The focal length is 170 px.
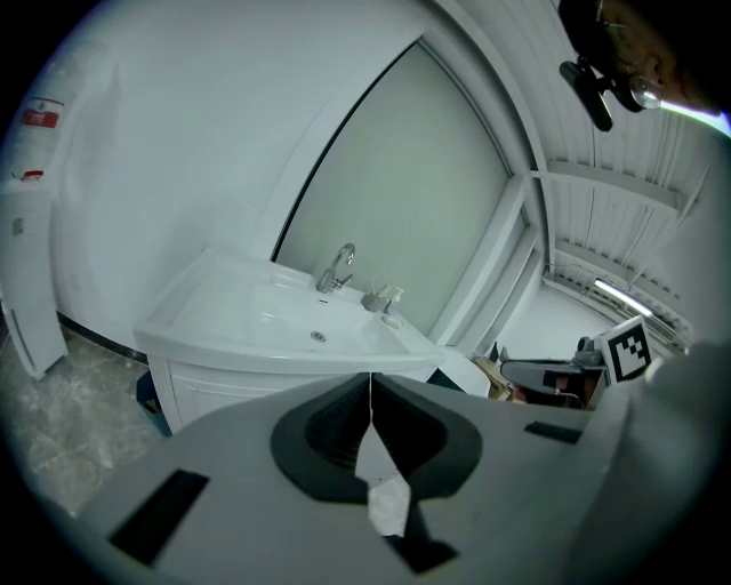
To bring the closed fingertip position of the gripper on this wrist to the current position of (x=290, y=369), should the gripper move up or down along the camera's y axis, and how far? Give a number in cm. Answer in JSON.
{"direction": "down", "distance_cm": 11.3}

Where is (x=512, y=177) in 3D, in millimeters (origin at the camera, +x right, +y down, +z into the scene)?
(1547, -1218, 1330)

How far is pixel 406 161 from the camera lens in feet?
2.891

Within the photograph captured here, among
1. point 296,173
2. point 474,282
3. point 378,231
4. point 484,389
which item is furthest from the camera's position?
point 474,282

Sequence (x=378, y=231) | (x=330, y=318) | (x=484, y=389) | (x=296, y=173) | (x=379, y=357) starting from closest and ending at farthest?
(x=379, y=357) → (x=296, y=173) → (x=330, y=318) → (x=378, y=231) → (x=484, y=389)

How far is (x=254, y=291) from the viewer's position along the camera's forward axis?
0.538 m

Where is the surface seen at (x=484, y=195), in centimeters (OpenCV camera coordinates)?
(107.9, -87.9, 130.2)

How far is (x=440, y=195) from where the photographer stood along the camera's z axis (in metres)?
1.089

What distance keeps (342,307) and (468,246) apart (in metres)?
1.356

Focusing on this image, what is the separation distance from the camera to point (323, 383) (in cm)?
9.1

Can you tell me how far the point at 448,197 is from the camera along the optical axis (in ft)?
3.699

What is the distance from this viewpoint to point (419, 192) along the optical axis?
3.314 feet

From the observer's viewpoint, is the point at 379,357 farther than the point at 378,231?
No

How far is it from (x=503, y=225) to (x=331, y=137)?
1.658 meters

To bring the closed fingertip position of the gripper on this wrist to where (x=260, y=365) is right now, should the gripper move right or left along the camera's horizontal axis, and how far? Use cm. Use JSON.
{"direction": "left", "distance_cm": 21.5}

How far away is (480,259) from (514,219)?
63.2 cm

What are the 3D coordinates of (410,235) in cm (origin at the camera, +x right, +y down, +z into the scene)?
(28.6, -37.1, 112.0)

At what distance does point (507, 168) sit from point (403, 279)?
1.669m

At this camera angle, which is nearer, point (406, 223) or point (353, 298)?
point (353, 298)

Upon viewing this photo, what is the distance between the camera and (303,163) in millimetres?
563

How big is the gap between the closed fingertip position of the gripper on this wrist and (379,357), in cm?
40.5

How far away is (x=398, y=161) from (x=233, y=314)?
108.5 centimetres

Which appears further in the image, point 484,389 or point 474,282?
point 474,282

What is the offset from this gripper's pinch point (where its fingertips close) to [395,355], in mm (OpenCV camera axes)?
(81, 159, 427)

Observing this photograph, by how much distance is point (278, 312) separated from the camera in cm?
60.6

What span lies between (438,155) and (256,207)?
1149 mm

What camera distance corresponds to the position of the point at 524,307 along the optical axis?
104.47 inches
